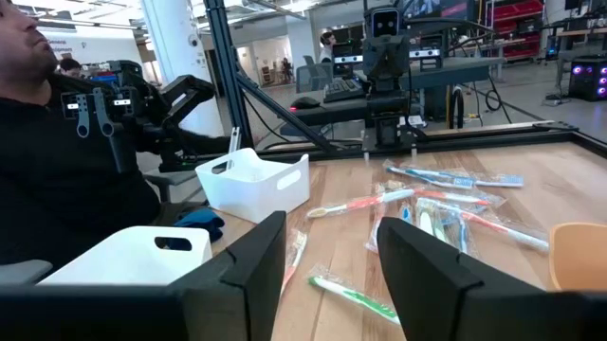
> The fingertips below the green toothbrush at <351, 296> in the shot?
No.
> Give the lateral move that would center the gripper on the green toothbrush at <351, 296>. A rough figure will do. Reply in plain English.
The left-right offset of the green toothbrush at <351, 296> with respect to the end effector is 37mm to the right.
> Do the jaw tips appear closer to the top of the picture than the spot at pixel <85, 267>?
Yes.
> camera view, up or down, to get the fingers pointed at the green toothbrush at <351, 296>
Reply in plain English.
To line up on the green toothbrush at <351, 296>, the camera view shows the gripper should go down.
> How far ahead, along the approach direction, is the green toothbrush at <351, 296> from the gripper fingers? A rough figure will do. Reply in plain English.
The approach-axis offset between the TCP and the green toothbrush at <351, 296> is 154mm.
